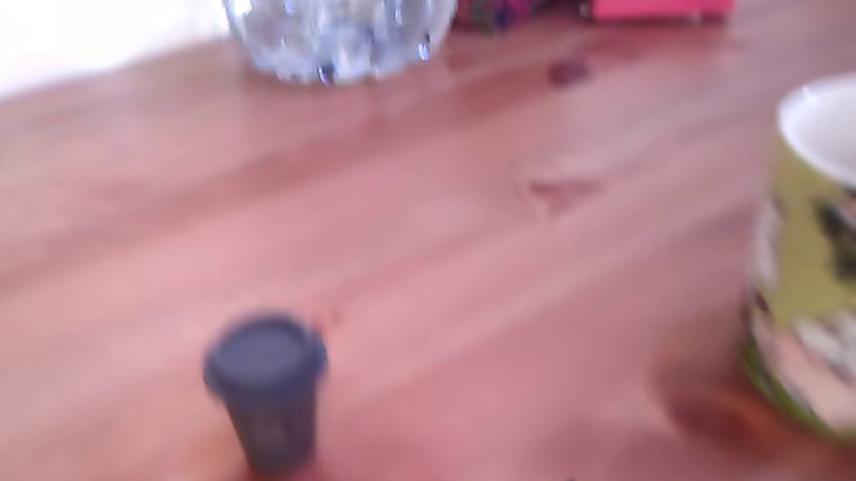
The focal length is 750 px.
the mug at (806, 261) distance from the black capsule at (267, 388):
0.150 m
approx. length of the black capsule:
0.047 m
the black capsule est. width:
0.031 m
